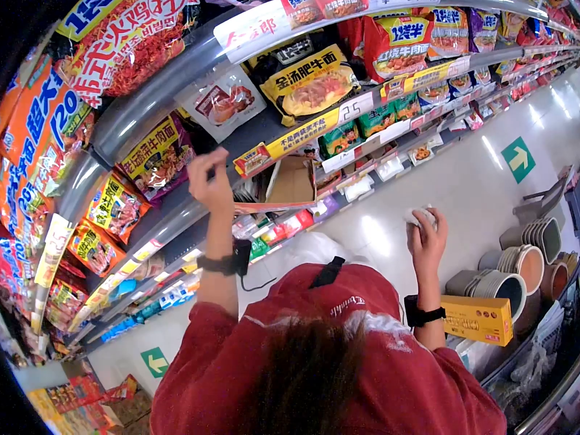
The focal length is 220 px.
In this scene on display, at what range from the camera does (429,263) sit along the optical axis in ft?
1.133

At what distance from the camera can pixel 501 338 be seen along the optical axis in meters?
0.475

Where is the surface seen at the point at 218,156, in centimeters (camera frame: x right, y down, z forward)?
(-10.6, -8.8, 30.5)

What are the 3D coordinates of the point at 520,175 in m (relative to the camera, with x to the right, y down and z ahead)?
(1.761, -0.333, 0.989)

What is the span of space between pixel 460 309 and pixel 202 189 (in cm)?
110.1

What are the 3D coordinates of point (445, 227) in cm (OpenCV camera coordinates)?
(29.1, 1.9, 34.8)

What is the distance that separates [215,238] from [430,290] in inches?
15.62

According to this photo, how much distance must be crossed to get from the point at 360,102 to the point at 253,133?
216 millimetres

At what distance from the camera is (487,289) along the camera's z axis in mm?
667

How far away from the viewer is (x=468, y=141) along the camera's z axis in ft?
3.399

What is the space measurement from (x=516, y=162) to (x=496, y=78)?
3.343ft

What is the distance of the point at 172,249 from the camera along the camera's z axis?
0.700 metres

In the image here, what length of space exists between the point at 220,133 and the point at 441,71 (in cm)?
51.7

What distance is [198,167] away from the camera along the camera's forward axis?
300mm

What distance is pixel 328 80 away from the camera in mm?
328

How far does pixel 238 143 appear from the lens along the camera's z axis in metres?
0.412

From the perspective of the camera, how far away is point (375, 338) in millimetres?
202
